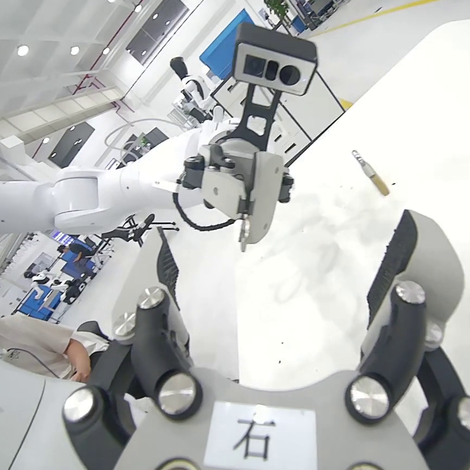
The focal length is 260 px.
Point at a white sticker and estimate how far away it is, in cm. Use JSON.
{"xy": [247, 437], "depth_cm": 5.0}
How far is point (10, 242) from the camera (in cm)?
436.0
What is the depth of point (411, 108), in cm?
38.2
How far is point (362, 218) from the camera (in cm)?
32.5
